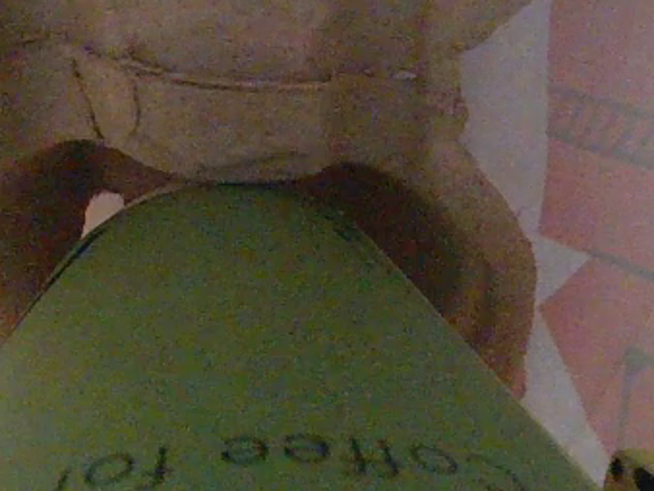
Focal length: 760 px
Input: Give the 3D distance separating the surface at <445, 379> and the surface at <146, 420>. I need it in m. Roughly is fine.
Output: About 0.03m
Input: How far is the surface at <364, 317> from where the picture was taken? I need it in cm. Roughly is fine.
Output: About 8cm
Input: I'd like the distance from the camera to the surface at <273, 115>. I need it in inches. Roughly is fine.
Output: About 4in
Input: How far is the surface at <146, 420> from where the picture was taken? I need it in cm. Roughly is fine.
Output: About 6cm
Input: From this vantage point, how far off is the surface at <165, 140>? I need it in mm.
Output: About 108mm
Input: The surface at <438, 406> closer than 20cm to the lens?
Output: Yes
